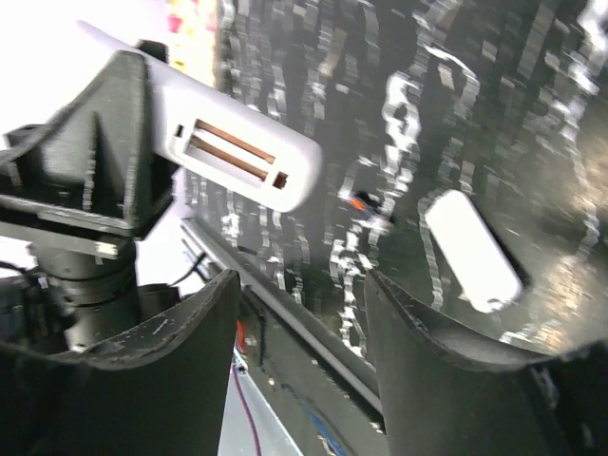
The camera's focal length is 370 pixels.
which is deeper point <543, 296> or point <240, 396>
Answer: point <240, 396>
Out of point <584, 196> and point <250, 121>, which one is the farther away?
Answer: point <250, 121>
Find the depth of point <499, 202>.
Answer: 17.7 centimeters
is point <466, 229> more distant from the lens than point <179, 417>
True or false?
Answer: true
What is the direct line distance between point <250, 121> and point <543, 296>?
Answer: 15.9 centimeters
